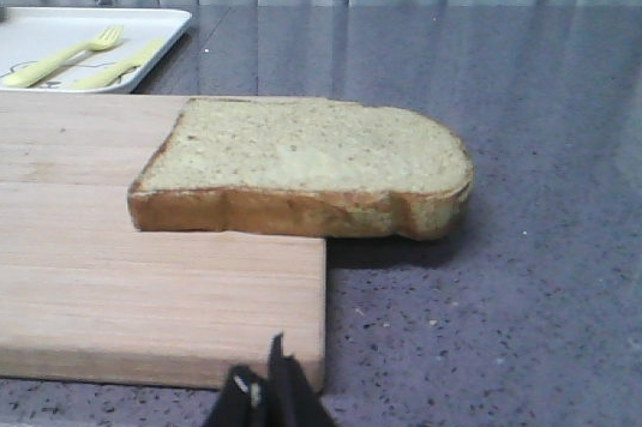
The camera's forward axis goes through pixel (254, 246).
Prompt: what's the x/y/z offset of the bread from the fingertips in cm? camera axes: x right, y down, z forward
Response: 1.8, -6.6, 14.0

